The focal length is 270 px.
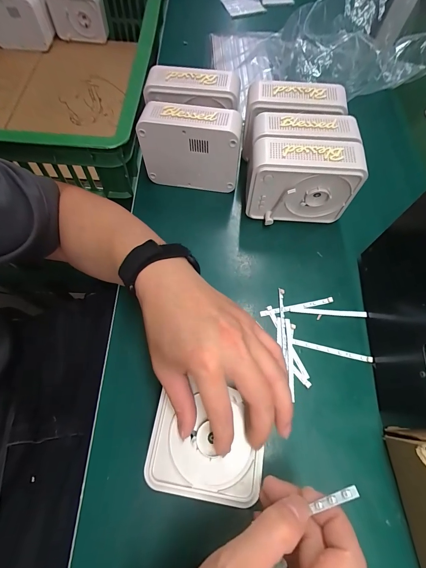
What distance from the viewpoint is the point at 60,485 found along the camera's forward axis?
386mm

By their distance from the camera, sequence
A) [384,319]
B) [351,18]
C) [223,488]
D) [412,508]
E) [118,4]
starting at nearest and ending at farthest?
1. [223,488]
2. [412,508]
3. [384,319]
4. [351,18]
5. [118,4]

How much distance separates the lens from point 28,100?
615mm

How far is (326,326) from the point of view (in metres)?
0.318

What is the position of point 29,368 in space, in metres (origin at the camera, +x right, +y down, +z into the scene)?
(-0.288, 0.134, 0.432)

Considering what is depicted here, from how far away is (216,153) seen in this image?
34.1 cm

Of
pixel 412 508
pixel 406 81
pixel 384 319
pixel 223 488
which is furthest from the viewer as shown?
pixel 406 81

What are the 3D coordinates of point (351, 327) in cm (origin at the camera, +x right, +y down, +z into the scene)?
(16.1, 5.1, 31.7)

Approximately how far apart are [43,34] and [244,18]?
0.495m

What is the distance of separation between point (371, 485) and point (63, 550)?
37.9 cm

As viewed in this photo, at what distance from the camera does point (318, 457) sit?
0.882 feet

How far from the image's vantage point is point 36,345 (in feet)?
1.500

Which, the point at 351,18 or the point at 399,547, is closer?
the point at 399,547

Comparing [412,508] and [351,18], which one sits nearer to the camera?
[412,508]

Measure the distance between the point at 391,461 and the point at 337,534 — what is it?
13.5 centimetres

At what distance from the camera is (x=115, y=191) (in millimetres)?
409

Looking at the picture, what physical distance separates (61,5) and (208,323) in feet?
2.938

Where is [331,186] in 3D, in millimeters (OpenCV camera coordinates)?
(136, -112, 313)

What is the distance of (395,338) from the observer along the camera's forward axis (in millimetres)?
309

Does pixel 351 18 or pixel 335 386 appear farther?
pixel 351 18

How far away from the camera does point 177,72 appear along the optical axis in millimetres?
348

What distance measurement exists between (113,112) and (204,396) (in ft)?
2.252

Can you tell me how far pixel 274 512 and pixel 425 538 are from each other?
0.174m
